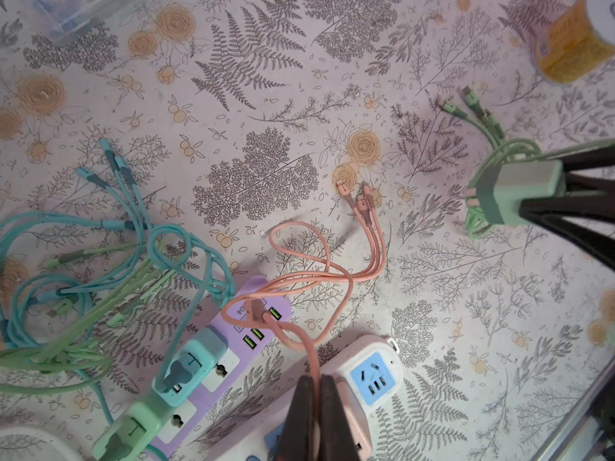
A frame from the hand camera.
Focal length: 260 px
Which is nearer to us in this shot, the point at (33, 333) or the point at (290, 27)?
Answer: the point at (33, 333)
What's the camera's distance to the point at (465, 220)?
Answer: about 295 millimetres
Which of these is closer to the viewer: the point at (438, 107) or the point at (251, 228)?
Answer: the point at (251, 228)
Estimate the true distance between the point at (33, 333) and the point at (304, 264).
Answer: about 253 millimetres
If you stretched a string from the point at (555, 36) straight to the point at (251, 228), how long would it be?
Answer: about 420 millimetres
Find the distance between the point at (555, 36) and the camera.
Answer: about 310 millimetres
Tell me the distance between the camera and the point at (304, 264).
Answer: about 271 millimetres
